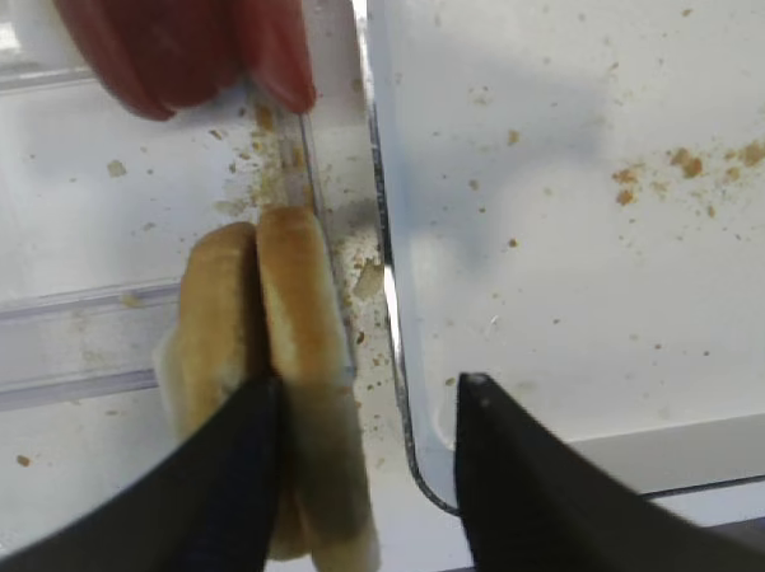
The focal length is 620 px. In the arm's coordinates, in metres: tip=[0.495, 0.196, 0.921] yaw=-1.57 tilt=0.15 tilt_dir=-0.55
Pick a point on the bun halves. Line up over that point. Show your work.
Bun halves: at (294, 420)
Where the gripper would land: (370, 419)
Offset right in the picture ≈ -0.015 m
Offset up in the picture ≈ 0.002 m
Picture right, in the arm's axes = (cos(yaw), sin(yaw)) = (cos(-1.57), sin(-1.57)) = (0.001, -1.000)
Picture up, in the arm's axes = (-sin(yaw), cos(yaw)) = (1.000, 0.001)
Move = offset right * picture right + offset up * picture up = -0.015 * (0.001, -1.000) + 0.002 * (1.000, 0.001) = (0.002, 0.015) m
Target = tip + move = (0.495, 0.196) + (0.002, 0.015) = (0.497, 0.211) m
Length of the move = sqrt(0.002^2 + 0.015^2) = 0.015 m
Lined up before the move (within 0.02 m)? 0.015 < 0.02, so yes
